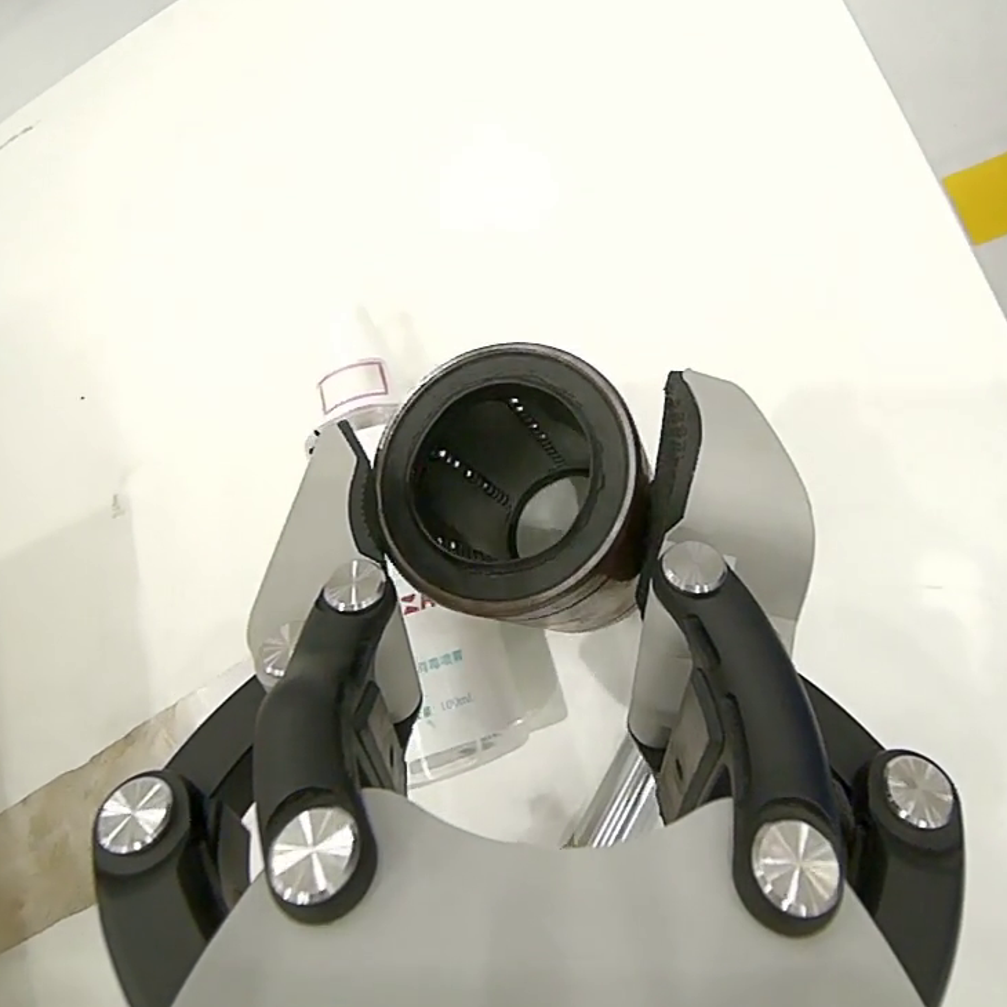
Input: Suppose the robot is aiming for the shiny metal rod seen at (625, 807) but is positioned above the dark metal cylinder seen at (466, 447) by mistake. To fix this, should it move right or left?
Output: Right.
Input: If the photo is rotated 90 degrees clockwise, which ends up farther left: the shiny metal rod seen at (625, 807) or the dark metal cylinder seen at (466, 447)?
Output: The shiny metal rod.
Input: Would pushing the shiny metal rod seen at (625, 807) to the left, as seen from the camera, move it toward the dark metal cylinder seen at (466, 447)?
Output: Yes.
